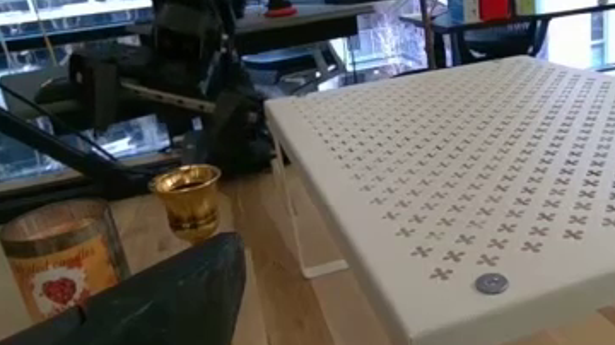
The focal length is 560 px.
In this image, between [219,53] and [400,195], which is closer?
[400,195]

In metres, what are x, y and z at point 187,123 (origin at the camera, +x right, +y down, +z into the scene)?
(-0.119, -0.050, 0.595)

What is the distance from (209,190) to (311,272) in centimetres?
22.6

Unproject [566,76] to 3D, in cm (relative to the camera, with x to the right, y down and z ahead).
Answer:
(17.9, -6.7, 35.8)

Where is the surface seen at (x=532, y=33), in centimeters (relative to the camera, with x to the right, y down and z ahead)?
(115.8, -72.1, 269.6)

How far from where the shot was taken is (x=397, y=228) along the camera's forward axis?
0.197 metres

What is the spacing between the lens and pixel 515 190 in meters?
0.209

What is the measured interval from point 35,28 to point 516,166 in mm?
3880

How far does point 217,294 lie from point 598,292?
11.3cm

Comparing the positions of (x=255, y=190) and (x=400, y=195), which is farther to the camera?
(x=255, y=190)

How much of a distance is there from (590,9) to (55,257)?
2.594m

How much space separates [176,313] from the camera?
0.085 metres

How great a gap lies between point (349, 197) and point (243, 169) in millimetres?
526

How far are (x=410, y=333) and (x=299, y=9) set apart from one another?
1.310 meters

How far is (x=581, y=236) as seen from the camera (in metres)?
0.169

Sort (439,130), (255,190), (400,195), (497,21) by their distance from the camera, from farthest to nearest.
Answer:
(497,21)
(255,190)
(439,130)
(400,195)

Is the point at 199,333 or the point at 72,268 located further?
the point at 72,268

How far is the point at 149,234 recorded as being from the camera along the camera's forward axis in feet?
2.016

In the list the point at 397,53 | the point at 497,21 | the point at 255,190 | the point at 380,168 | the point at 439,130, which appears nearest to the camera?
the point at 380,168

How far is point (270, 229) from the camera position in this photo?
57.4 centimetres

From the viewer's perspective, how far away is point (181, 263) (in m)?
0.094

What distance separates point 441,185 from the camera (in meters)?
0.227

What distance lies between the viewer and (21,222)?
45.9 cm
